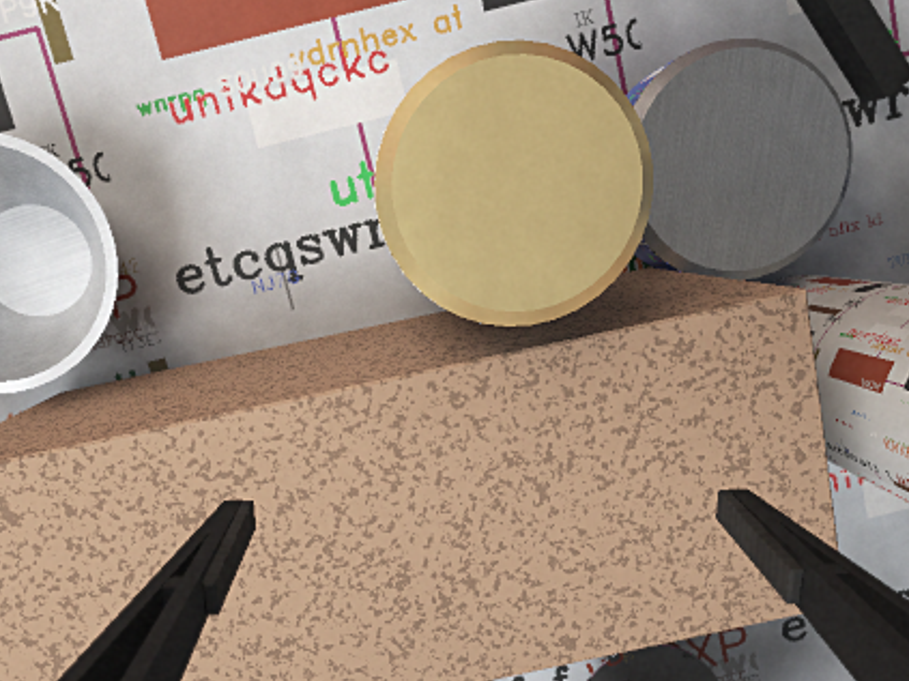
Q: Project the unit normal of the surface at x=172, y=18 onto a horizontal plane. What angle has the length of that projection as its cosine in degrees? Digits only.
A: 90
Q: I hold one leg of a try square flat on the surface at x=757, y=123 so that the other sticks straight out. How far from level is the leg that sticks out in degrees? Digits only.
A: 90
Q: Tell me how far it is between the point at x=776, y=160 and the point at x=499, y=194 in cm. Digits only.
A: 14
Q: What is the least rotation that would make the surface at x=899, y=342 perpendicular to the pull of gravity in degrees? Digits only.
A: 90
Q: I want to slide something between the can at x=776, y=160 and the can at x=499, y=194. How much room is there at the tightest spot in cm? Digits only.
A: 2
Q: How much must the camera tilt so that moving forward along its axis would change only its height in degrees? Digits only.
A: 10
